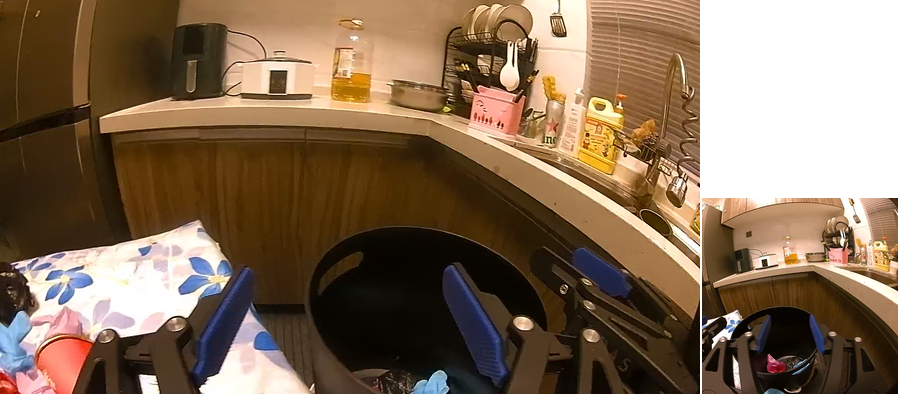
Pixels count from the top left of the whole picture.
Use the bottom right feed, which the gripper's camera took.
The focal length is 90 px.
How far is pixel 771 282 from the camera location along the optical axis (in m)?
0.71

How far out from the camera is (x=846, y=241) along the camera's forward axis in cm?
49.5

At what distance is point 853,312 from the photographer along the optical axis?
0.934ft

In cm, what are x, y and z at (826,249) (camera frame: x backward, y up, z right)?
(-114.4, 65.3, 38.7)

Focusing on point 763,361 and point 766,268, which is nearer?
point 763,361

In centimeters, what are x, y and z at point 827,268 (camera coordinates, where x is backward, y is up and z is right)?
(-45.4, 14.4, 14.8)

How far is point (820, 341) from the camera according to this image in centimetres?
7.7

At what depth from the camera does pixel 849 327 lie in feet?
1.02

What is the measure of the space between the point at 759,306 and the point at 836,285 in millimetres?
661

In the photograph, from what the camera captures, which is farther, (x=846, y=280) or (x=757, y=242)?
(x=757, y=242)

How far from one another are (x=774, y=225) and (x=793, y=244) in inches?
19.00

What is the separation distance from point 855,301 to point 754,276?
694 mm

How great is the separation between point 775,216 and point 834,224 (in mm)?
808

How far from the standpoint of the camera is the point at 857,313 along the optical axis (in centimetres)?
26.3

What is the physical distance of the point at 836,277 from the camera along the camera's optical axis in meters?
0.34

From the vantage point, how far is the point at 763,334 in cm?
7.9

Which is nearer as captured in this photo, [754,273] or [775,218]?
[754,273]
